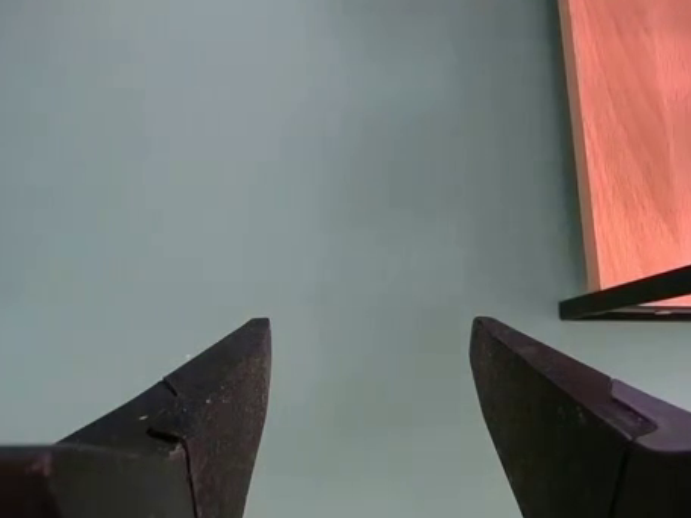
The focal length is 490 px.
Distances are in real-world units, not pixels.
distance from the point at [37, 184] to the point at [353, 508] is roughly 27 cm
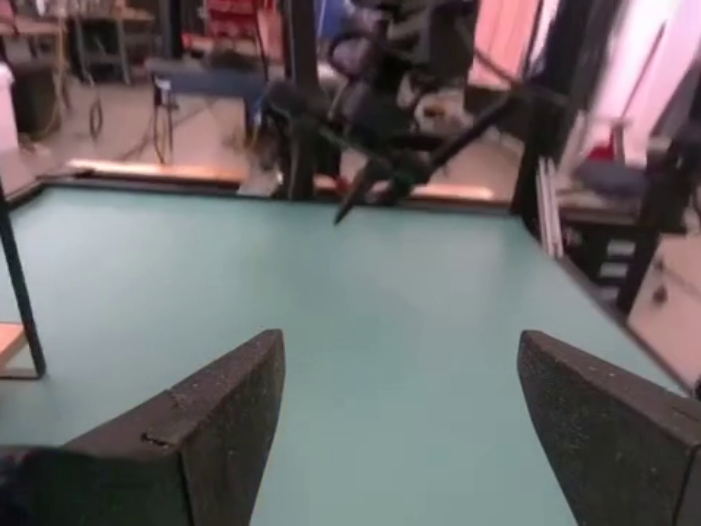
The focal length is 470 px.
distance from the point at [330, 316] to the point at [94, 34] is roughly 529 cm
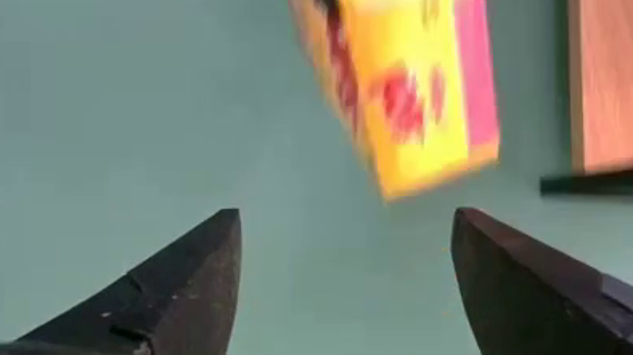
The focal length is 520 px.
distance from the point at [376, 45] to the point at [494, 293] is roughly 8 cm
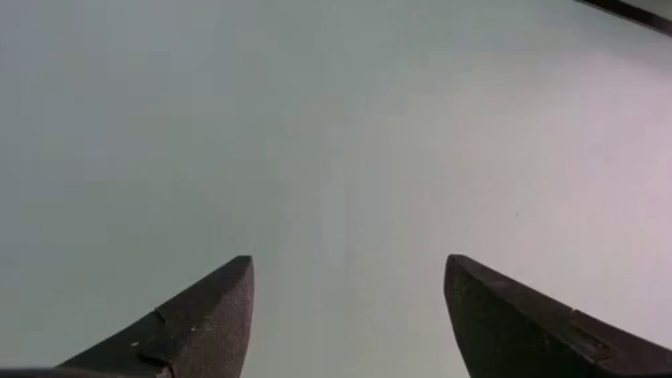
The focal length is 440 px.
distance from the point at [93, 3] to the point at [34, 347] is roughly 15 cm
